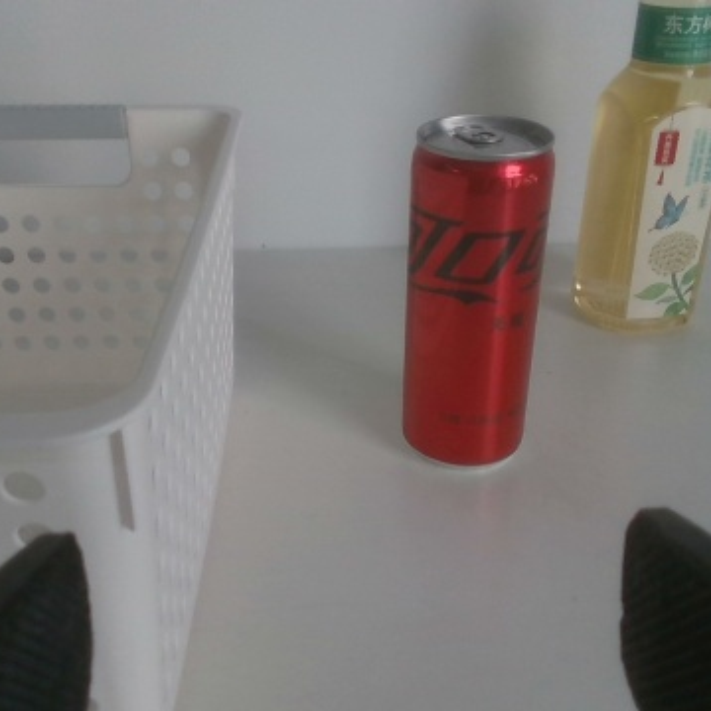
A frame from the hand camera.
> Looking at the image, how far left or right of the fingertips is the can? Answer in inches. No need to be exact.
right 2in
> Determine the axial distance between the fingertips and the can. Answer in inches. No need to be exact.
9in
